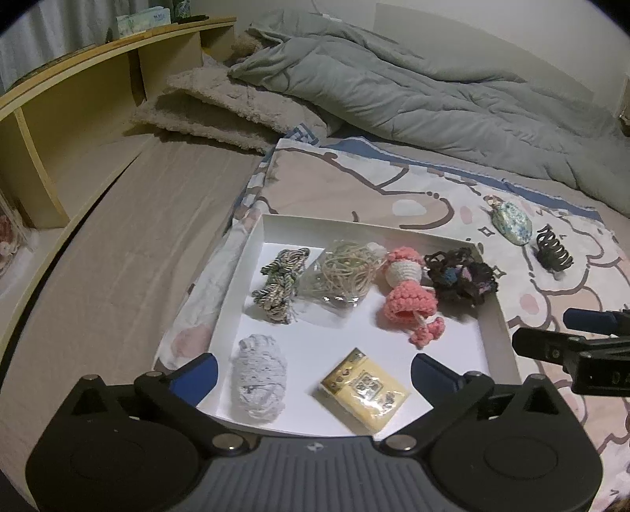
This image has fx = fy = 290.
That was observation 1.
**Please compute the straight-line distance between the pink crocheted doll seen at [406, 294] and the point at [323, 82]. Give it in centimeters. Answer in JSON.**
{"answer_cm": 52.9}

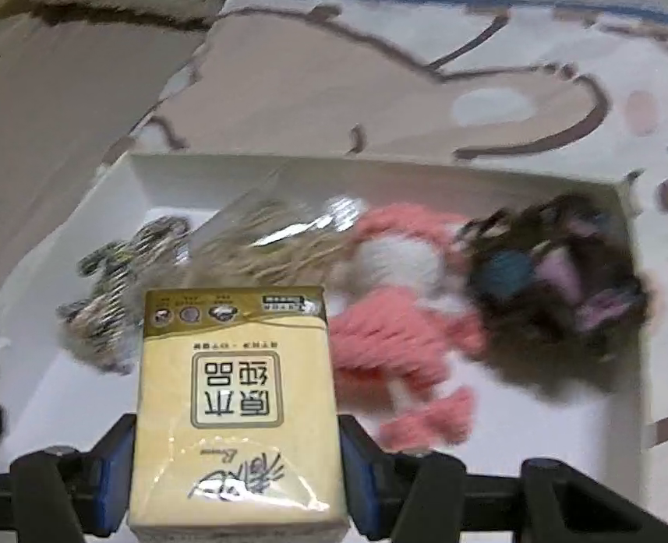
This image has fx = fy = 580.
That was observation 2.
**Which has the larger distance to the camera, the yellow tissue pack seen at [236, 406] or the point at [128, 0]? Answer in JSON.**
{"answer": "point at [128, 0]"}

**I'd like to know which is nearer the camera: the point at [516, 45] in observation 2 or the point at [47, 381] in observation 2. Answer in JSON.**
{"answer": "point at [47, 381] in observation 2"}

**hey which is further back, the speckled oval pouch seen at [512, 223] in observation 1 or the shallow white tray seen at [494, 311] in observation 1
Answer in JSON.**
{"answer": "speckled oval pouch"}

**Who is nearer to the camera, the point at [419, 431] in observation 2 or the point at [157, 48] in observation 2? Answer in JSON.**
{"answer": "point at [419, 431] in observation 2"}

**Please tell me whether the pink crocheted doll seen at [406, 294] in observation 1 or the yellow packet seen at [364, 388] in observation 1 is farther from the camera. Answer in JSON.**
{"answer": "pink crocheted doll"}

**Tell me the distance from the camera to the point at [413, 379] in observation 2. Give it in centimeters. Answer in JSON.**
{"answer_cm": 24.7}

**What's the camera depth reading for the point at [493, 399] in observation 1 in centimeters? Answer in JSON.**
{"answer_cm": 7.7}

